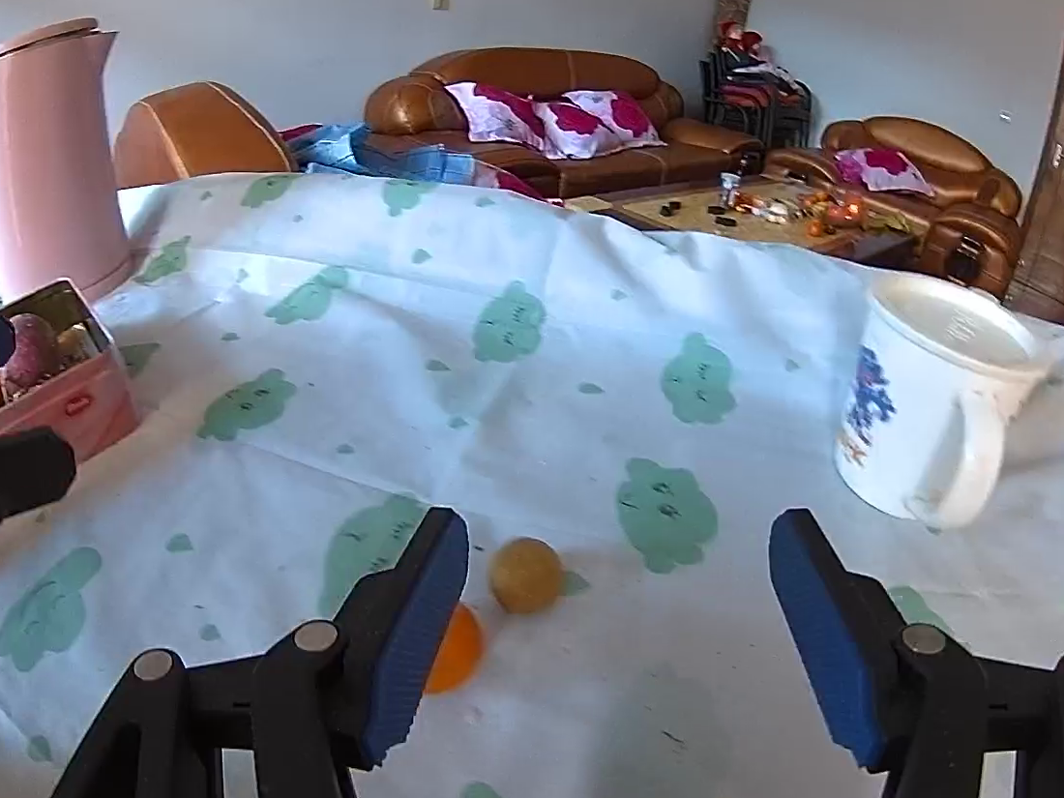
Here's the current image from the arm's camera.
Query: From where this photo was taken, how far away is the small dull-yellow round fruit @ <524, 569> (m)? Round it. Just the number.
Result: 0.19
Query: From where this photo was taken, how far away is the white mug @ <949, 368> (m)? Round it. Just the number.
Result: 0.22
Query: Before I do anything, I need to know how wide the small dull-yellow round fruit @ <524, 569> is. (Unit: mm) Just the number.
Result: 25
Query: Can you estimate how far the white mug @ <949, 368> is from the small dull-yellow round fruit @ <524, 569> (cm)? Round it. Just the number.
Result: 18
